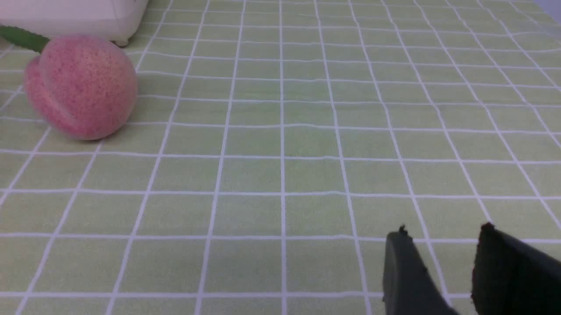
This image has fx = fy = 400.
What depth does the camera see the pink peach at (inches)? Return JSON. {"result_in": 11.0}
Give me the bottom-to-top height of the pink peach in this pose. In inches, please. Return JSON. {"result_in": 2.9}
